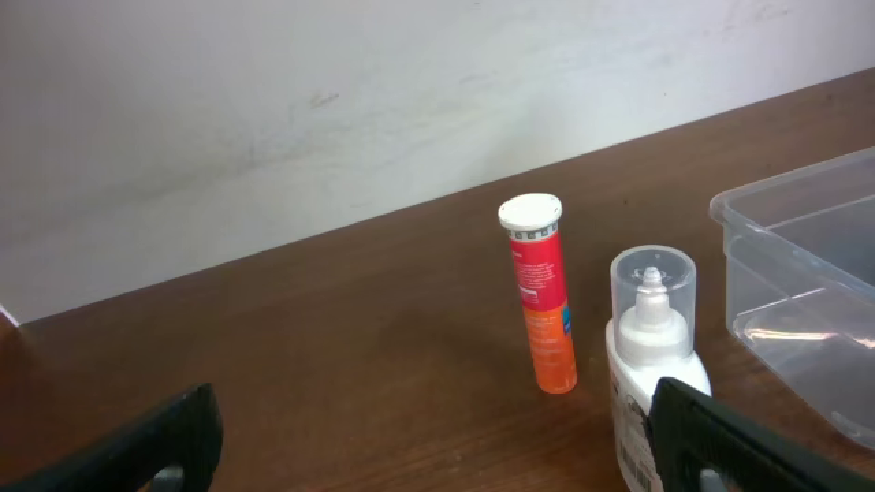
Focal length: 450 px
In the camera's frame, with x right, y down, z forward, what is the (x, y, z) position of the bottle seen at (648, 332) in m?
(0.084, 0.034, 0.178)
